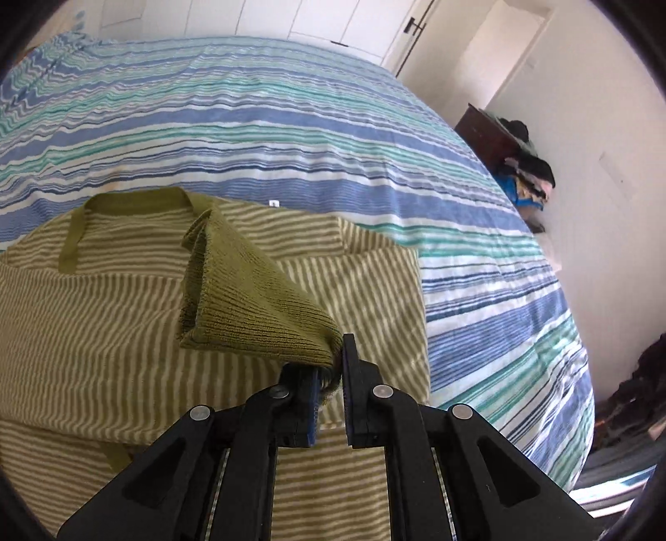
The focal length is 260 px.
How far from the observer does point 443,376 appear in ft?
0.70

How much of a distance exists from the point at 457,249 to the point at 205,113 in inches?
17.22

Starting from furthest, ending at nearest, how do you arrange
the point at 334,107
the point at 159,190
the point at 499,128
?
the point at 499,128 → the point at 334,107 → the point at 159,190

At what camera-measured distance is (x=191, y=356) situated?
0.523 feet

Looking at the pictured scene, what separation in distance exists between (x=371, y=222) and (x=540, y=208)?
5.504ft

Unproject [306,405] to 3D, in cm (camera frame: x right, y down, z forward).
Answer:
(-0.7, 4.3, 7.5)

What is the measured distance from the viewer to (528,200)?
1.20 meters

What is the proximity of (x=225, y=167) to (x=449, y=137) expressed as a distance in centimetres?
66.1

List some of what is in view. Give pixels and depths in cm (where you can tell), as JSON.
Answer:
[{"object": "striped bedcover", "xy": [291, 105], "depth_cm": 40.5}, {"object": "dark cabinet", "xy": [491, 132], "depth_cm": 120.7}, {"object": "green-and-cream striped cardigan", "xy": [105, 316]}, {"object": "olive ribbed sleeve cuff", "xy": [249, 299], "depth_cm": 9.0}]

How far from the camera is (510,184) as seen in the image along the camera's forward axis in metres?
1.25

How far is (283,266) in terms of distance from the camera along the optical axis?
21.8 cm

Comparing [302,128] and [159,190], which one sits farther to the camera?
[302,128]

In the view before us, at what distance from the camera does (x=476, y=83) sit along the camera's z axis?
1809mm

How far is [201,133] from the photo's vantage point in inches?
11.28

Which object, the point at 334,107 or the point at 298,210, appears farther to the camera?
the point at 334,107

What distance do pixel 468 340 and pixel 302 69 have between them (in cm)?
78.8

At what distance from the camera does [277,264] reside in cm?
21.8

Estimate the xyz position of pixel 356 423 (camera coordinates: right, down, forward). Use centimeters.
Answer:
(0.8, 4.5, 6.7)
